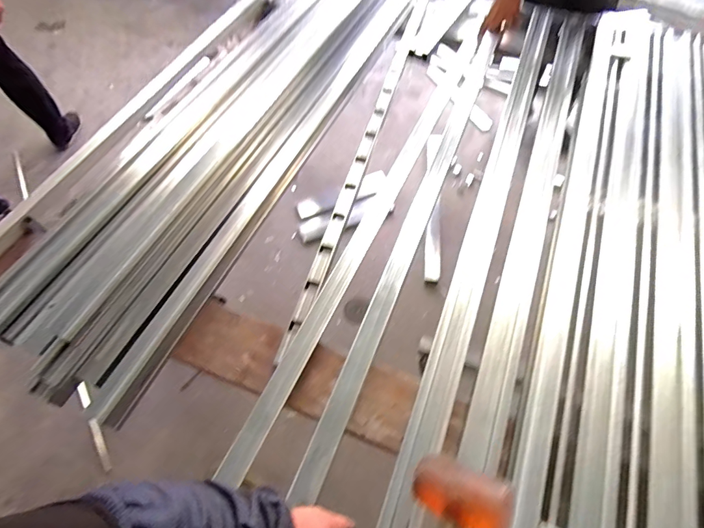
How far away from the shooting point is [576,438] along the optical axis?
78.9 cm

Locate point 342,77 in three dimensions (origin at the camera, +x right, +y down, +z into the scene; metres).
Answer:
(-0.033, -0.651, 1.471)

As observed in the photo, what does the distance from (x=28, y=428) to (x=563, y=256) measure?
204.4cm

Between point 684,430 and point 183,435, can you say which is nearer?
point 684,430

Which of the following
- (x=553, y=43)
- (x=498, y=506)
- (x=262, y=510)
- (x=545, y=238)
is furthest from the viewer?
(x=553, y=43)

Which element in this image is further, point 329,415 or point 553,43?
point 553,43

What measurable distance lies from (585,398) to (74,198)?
53.03 inches

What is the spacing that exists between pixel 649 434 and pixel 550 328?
251 millimetres

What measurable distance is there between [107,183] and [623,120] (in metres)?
1.537

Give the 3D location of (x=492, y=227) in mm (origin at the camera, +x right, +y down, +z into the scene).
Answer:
(346, -89, 1039)

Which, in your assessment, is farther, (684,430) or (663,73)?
(663,73)

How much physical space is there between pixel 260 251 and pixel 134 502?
1530mm

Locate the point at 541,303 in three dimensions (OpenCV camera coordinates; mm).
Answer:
(423, 87, 940)

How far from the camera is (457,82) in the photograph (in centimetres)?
149.5

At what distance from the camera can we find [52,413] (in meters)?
1.705

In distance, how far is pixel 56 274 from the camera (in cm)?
100.1

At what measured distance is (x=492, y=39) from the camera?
161.4 cm

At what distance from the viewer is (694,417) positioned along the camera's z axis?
2.653ft

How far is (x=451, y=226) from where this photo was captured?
2032 mm

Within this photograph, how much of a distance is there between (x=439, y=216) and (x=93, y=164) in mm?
1452

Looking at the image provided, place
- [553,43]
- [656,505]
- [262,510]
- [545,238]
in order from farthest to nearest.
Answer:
[553,43], [545,238], [656,505], [262,510]

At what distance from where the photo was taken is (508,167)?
3.848 ft

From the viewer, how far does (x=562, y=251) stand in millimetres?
1015
